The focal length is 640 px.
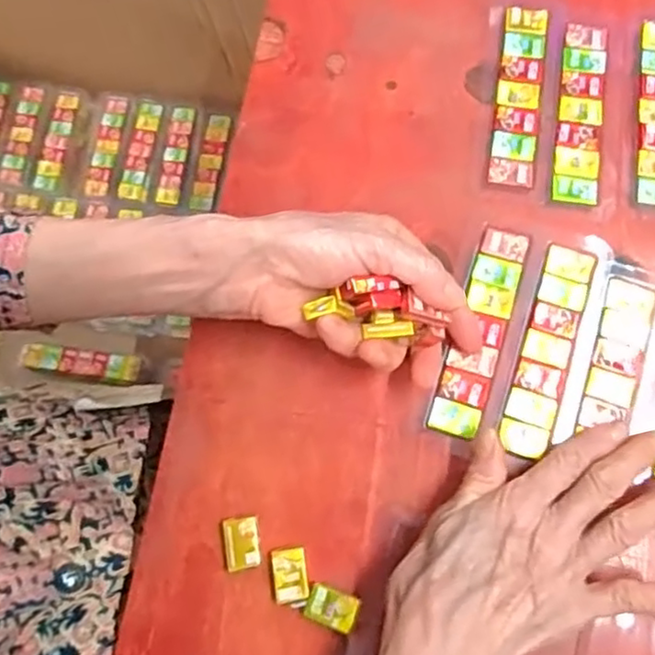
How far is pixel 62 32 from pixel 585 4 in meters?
0.565

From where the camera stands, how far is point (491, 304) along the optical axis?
347 mm

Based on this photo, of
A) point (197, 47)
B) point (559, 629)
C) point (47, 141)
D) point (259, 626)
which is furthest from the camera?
point (47, 141)

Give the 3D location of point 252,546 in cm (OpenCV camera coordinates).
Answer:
(-3.6, 11.0, 33.2)

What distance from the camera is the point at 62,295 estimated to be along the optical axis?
0.327 m

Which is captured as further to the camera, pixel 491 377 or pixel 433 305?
pixel 491 377

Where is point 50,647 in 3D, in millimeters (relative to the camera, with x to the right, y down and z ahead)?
(-132, 155, 332)

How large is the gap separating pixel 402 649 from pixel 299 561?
0.255 feet

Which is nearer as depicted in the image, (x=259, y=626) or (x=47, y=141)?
(x=259, y=626)

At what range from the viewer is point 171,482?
35.1 cm

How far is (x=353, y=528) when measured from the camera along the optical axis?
0.339 m

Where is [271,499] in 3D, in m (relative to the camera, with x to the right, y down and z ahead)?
(-0.027, 0.090, 0.345)

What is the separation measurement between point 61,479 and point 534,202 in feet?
1.064

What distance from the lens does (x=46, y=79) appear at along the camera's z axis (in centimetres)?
80.5

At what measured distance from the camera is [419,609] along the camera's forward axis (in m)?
0.276

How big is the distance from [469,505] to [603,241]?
16.9cm

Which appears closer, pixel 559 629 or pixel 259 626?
pixel 559 629

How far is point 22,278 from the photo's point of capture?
0.324 m

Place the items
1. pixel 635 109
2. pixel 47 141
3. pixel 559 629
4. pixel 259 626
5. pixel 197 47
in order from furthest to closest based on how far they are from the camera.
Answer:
pixel 47 141 > pixel 197 47 > pixel 635 109 > pixel 259 626 > pixel 559 629

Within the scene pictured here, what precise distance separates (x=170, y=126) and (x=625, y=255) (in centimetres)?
58.6

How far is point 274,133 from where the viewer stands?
0.398 metres

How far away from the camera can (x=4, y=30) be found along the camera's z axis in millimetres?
736

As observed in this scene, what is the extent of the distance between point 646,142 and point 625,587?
24.9cm
